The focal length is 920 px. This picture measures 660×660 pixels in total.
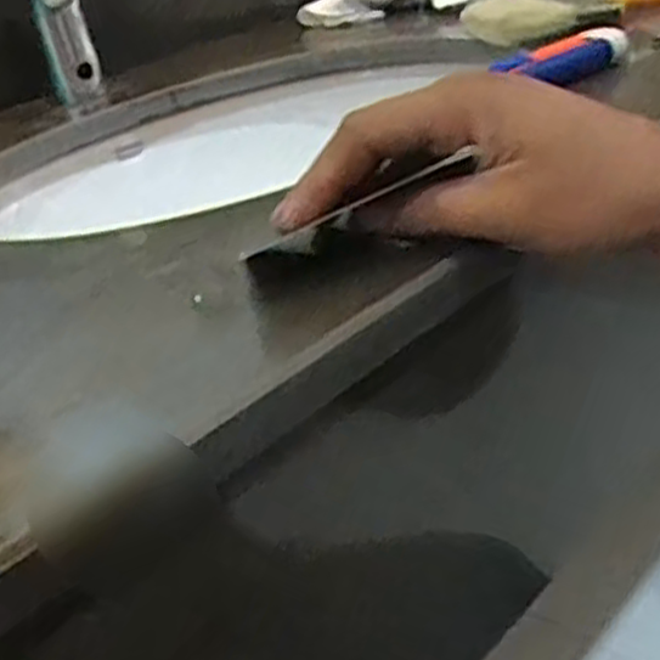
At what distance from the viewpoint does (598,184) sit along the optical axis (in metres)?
0.33

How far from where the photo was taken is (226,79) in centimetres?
77.4

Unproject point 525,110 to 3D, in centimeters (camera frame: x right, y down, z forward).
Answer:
(7.2, -8.1, 33.3)

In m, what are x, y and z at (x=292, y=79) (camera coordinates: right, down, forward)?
(-0.033, -0.221, 0.805)

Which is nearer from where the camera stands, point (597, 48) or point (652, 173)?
point (652, 173)

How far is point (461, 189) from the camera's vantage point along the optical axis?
338mm

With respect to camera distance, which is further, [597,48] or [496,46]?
[496,46]

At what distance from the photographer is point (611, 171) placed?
1.096ft

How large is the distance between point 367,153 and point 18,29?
71.9cm

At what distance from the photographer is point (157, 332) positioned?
377 millimetres

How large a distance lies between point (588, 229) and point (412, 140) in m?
0.07

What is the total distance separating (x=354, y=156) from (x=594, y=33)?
287 millimetres

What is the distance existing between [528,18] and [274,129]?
0.861ft

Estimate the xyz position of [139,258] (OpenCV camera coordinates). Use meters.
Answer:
(-0.085, -0.032, 0.411)

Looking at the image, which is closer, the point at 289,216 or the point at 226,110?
the point at 289,216

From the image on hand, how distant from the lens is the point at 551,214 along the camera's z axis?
0.34 meters

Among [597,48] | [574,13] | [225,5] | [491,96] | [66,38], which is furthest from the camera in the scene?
[225,5]

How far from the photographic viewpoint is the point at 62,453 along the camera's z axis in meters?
0.35

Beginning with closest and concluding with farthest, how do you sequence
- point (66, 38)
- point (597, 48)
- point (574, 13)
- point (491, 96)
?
point (491, 96) < point (597, 48) < point (574, 13) < point (66, 38)

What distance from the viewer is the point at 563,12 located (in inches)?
26.24

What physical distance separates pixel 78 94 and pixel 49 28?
0.06 meters

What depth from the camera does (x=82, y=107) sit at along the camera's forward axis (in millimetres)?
781

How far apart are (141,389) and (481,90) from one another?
0.17 meters
